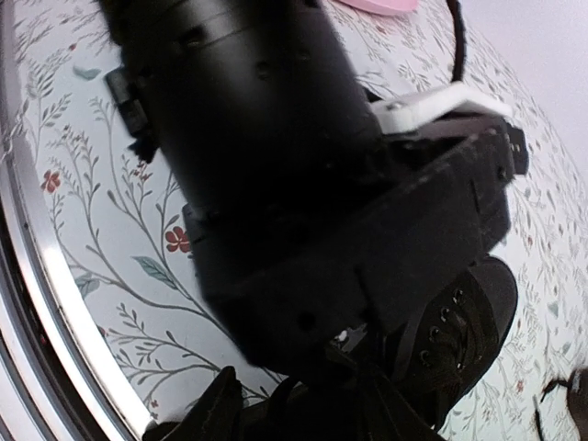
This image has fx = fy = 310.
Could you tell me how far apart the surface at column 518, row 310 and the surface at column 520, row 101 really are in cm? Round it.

37 cm

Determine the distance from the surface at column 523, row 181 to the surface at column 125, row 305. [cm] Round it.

42 cm

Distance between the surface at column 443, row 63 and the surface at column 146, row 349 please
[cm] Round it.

43 cm

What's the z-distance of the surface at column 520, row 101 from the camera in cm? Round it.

41 cm

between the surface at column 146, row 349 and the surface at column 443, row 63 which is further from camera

the surface at column 443, row 63

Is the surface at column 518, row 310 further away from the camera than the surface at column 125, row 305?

yes

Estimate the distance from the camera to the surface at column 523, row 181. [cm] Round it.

32 cm

